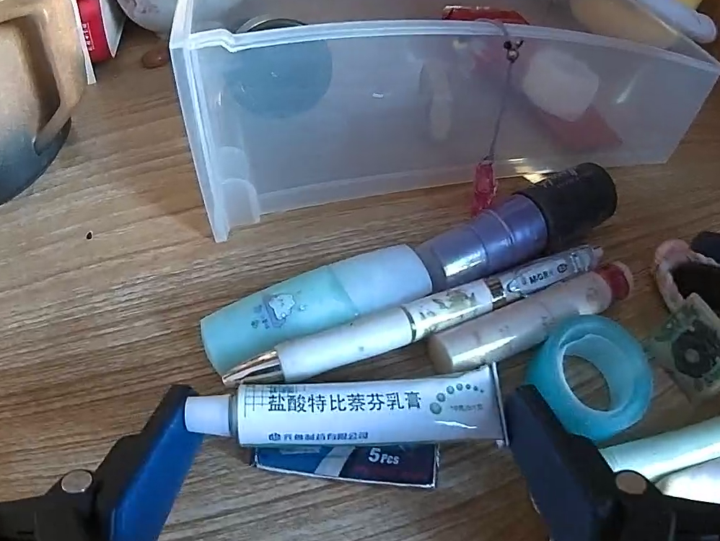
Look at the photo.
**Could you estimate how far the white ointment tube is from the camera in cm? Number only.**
10.2

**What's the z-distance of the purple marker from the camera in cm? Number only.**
14.0

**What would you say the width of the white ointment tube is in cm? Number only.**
1.5

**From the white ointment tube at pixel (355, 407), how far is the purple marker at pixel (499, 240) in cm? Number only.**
7.4

